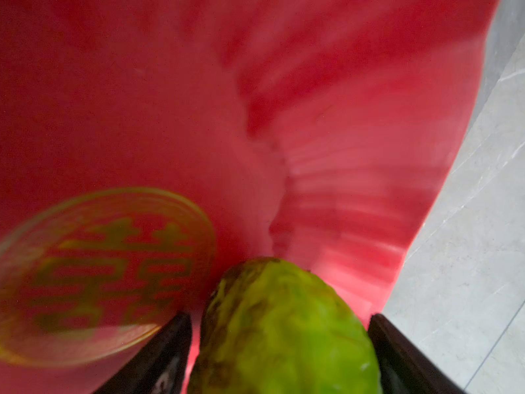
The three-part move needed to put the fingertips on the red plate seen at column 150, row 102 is 32 millimetres left, 82 millimetres up and 0 millimetres back.
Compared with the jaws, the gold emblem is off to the left.
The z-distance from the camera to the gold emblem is 64 millimetres.
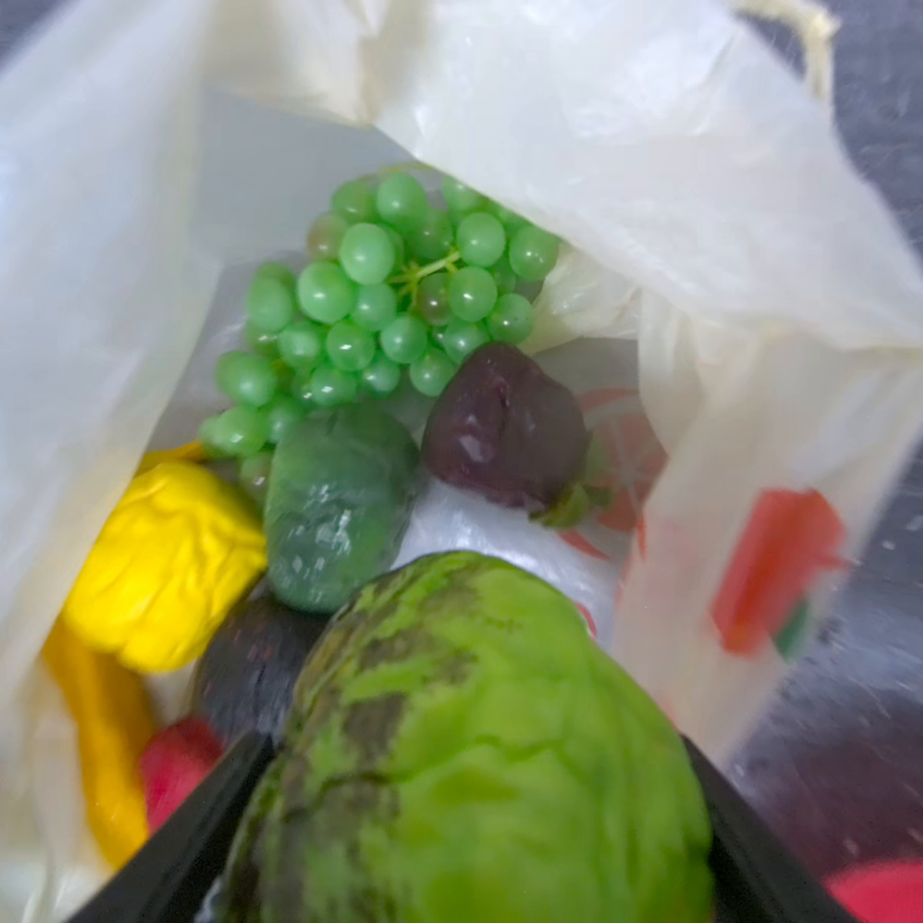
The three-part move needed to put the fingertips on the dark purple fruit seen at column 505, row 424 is 14 millimetres right, 22 millimetres up and 95 millimetres forward.
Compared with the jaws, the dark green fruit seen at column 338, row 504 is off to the left.
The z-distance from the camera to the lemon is 179 millimetres.
